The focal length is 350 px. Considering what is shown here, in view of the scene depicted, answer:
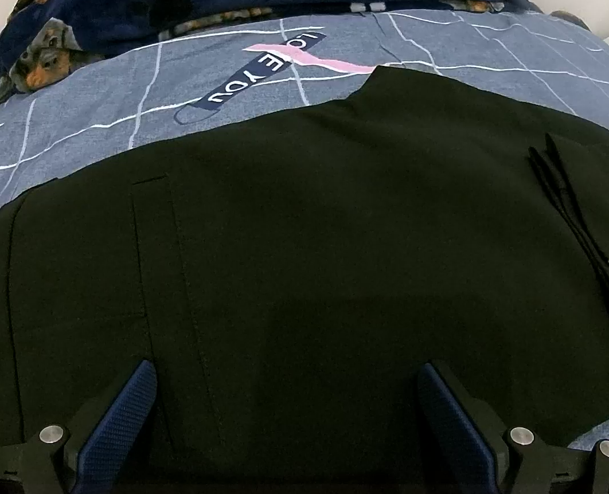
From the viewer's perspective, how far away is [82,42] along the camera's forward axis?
0.282 metres

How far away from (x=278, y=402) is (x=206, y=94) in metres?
0.222

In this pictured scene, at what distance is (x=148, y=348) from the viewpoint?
11.1cm

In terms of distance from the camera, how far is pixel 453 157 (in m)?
0.166

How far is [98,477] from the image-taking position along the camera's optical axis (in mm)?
59

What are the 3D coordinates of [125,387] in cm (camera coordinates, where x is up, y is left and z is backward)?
(-4.0, 5.1, -8.6)

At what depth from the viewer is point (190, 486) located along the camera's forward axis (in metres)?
0.089

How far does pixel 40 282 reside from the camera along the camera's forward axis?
116 mm

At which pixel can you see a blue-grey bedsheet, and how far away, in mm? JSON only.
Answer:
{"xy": [227, 87], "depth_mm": 243}

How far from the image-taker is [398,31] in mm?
304

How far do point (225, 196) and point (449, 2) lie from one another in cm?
45.3

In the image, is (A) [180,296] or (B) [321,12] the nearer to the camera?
(A) [180,296]

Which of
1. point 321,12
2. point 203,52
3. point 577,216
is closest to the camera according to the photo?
point 577,216

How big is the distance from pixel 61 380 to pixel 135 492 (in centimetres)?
4.9

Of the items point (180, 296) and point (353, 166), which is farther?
point (353, 166)

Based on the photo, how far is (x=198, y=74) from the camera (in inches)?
10.18

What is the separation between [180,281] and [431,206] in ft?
0.359

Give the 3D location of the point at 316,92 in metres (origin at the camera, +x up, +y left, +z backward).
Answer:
(0.110, -0.010, -0.234)
